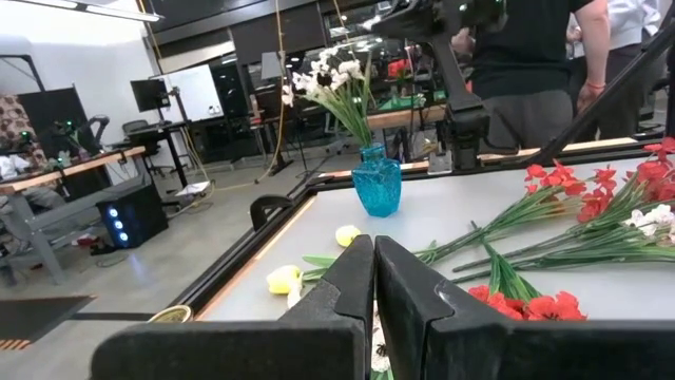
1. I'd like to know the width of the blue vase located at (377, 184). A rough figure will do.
About 3 inches.
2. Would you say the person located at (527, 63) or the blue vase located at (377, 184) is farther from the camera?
The person.
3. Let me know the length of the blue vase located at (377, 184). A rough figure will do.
About 5 inches.
